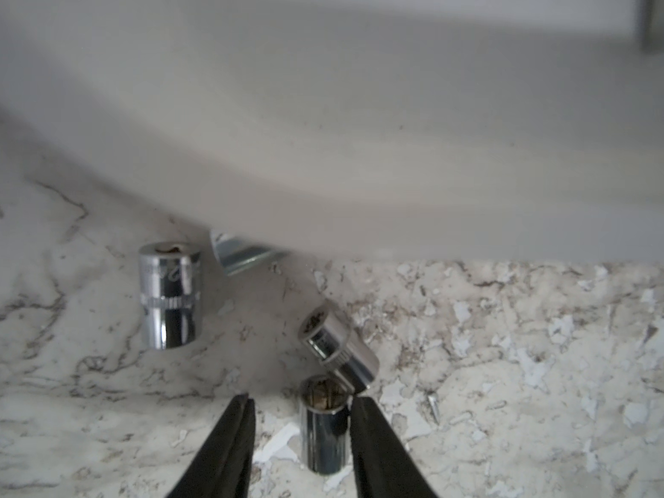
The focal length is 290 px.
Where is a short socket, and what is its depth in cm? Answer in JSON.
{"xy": [170, 260], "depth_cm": 7.7}
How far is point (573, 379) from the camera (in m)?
0.124
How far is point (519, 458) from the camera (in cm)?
13.1
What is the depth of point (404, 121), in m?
0.086
